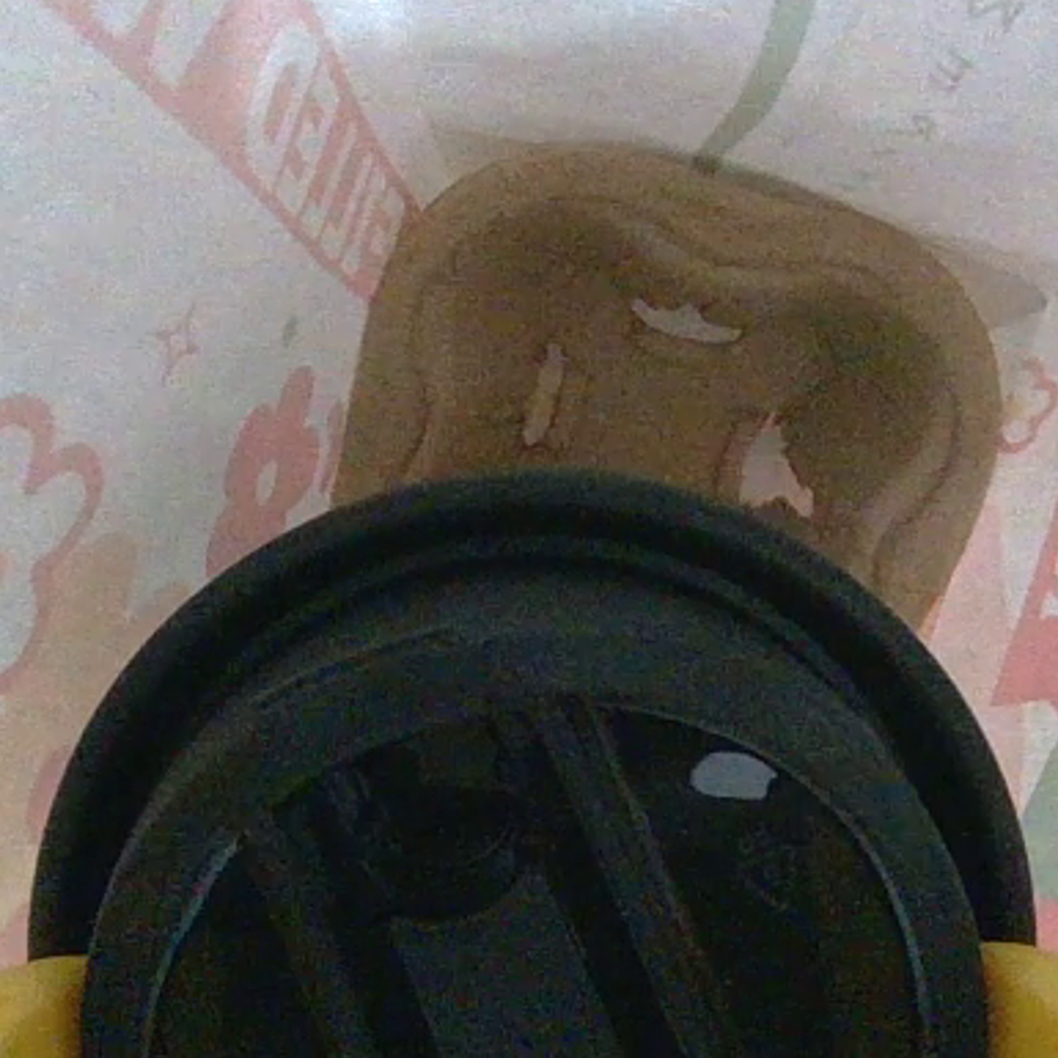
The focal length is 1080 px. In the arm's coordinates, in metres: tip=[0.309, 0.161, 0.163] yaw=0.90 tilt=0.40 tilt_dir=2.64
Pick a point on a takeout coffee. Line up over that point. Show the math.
Takeout coffee: pixel (539, 902)
Spot straight below the gripper: (538, 1003)
Gap right in the image ≈ 0.001 m
Gap up in the image ≈ 0.012 m
Image right, in the arm's axes = (cos(yaw), sin(yaw)) = (cos(0.90), sin(0.90)) = (0.622, 0.783)
Image up, in the arm's axes = (-sin(yaw), cos(yaw)) = (-0.783, 0.622)
Move = gap right × image right + gap up × image up = 0.001 × (0.622, 0.783) + 0.012 × (-0.783, 0.622) = (-0.009, 0.008) m
Target = tip + move = (0.309, 0.161) + (-0.009, 0.008) = (0.300, 0.169) m
Length of the move = √((-0.009)² + 0.008²) = 0.012 m
Already lined up (within 0.02 m)? 0.012 < 0.02, so yes
